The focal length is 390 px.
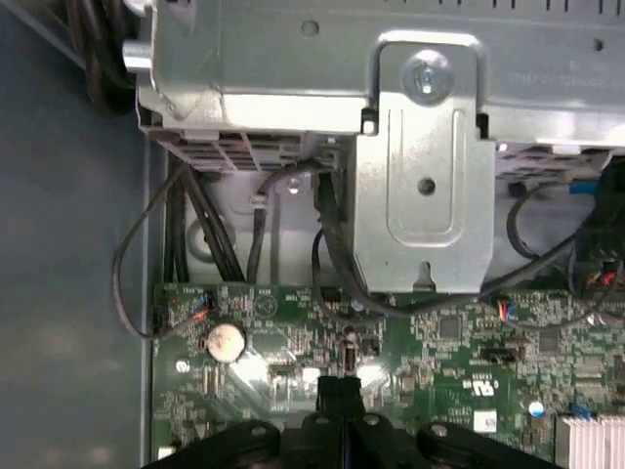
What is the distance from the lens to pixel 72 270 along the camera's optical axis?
135 mm

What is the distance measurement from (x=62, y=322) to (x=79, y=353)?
0.017 meters

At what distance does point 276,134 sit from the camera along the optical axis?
0.448ft

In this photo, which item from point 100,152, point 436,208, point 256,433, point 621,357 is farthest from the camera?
point 621,357

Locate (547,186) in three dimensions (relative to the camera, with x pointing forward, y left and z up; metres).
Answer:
(0.232, -0.143, 0.032)

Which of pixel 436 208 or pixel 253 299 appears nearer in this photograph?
pixel 436 208

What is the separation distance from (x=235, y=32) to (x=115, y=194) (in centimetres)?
8.6

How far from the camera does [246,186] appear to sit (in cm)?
22.5

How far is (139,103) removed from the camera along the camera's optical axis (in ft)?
0.420

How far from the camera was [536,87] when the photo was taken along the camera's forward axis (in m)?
0.133

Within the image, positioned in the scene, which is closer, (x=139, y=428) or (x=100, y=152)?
(x=100, y=152)

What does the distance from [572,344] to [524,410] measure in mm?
47

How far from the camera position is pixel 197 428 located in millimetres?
208

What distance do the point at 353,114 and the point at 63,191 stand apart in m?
0.101

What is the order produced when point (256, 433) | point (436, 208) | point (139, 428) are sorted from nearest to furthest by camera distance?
point (256, 433), point (436, 208), point (139, 428)

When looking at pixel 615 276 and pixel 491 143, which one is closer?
pixel 491 143

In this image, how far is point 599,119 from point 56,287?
195 mm

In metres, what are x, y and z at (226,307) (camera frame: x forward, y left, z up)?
(0.209, 0.045, -0.037)

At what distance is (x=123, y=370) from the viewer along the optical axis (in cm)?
17.9

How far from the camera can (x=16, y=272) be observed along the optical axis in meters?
0.106

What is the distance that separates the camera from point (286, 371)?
21.1 centimetres

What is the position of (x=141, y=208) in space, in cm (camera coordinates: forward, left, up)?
(19.3, 8.4, 1.5)
